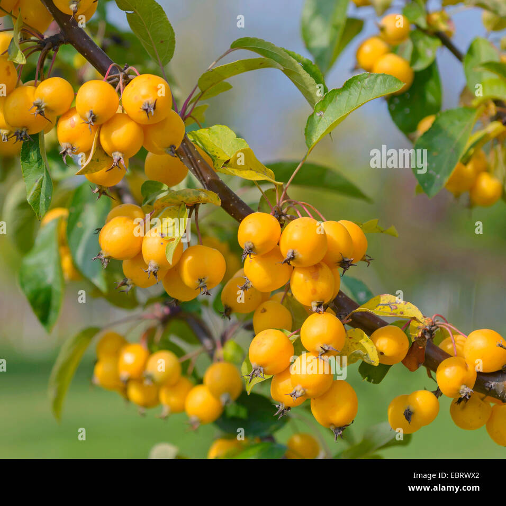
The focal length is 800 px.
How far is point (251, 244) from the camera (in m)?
0.33
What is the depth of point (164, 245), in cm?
32.8
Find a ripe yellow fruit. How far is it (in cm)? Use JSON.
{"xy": [335, 407], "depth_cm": 33.4}
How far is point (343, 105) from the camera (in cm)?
34.7
